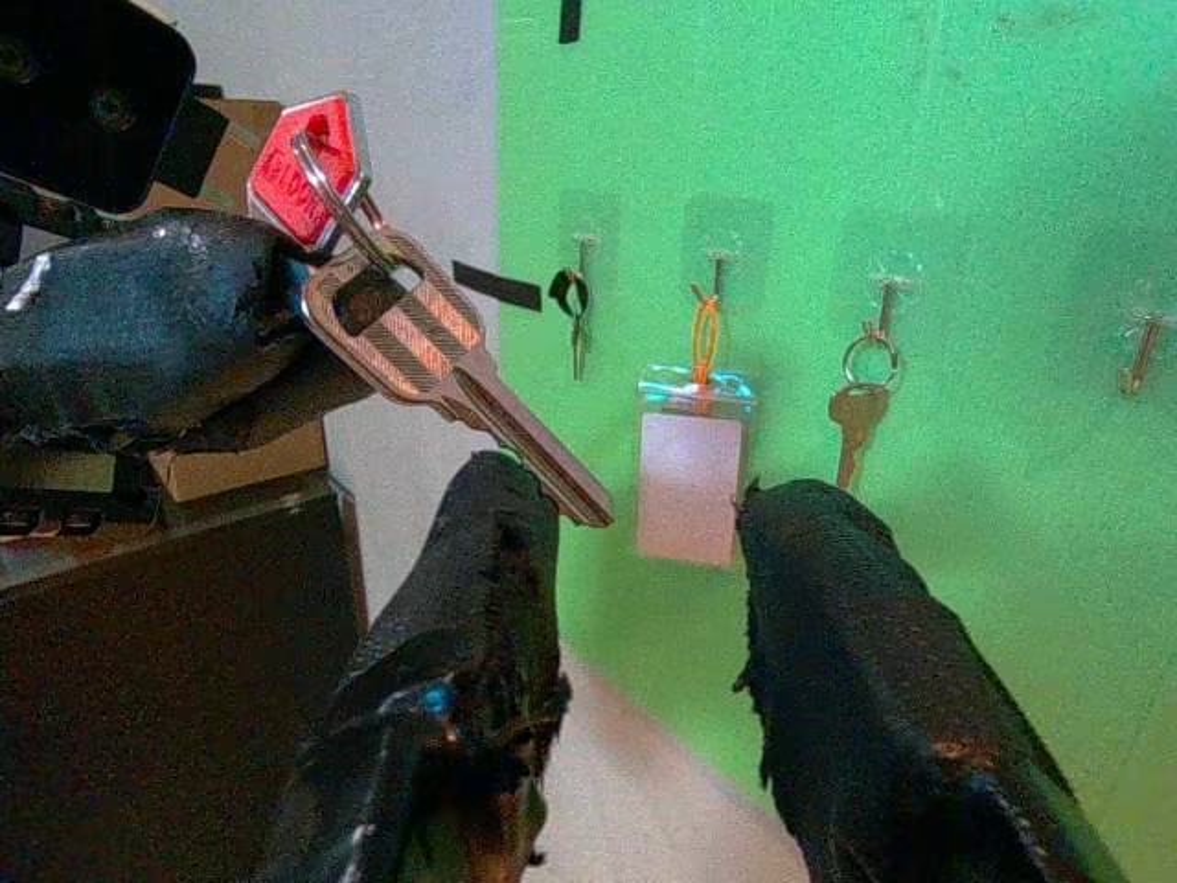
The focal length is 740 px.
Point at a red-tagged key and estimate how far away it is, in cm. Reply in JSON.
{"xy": [284, 197], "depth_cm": 10.4}
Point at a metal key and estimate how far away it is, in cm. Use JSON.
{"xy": [423, 354], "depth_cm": 11.0}
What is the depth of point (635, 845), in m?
0.509
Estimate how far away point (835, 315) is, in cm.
28.4
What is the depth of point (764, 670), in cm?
8.1
